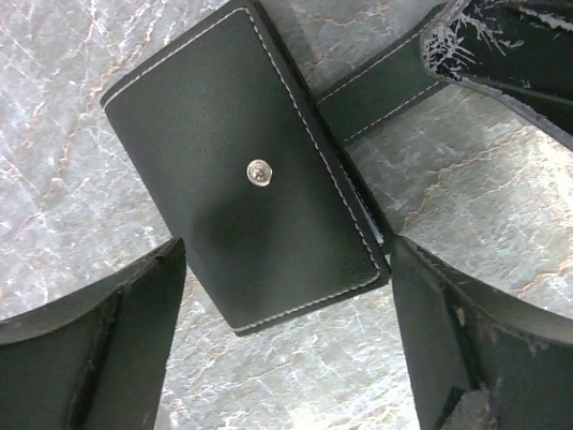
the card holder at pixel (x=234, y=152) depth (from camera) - 6 inches
